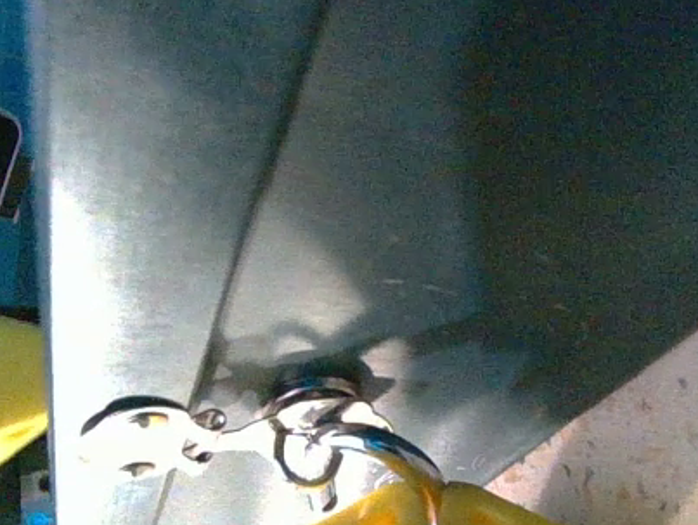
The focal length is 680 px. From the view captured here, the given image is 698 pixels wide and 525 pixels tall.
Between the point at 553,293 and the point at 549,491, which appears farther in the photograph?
the point at 549,491

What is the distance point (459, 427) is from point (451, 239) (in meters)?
0.049

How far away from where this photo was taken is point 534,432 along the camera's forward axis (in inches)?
4.29

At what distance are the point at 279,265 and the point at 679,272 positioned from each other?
4.5 centimetres

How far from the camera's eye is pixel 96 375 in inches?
2.97

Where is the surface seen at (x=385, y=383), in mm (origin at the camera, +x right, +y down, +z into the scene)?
(5, 16, 90)

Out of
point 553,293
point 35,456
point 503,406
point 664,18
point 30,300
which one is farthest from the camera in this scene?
point 30,300

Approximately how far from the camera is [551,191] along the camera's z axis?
2.38 inches

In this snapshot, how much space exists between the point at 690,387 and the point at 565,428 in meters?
0.028

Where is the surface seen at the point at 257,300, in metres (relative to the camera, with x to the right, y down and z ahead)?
(-0.009, 0.004, 0.070)

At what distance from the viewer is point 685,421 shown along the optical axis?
0.083 m

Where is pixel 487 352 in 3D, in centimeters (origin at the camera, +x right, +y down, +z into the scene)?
(1.8, 1.2, 8.5)

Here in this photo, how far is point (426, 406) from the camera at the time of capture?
98 mm

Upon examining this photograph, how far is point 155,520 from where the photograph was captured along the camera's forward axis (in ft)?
0.409

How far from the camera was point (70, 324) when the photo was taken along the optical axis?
0.067 meters

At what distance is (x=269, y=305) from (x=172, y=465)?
37 millimetres

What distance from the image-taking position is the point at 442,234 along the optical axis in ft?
0.211

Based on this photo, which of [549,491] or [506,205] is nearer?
[506,205]

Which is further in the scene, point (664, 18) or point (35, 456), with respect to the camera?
point (35, 456)

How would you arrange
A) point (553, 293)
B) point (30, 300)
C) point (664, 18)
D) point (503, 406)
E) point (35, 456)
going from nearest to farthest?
point (664, 18) < point (553, 293) < point (503, 406) < point (35, 456) < point (30, 300)

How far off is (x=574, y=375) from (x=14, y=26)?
713mm

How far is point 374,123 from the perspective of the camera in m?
0.052
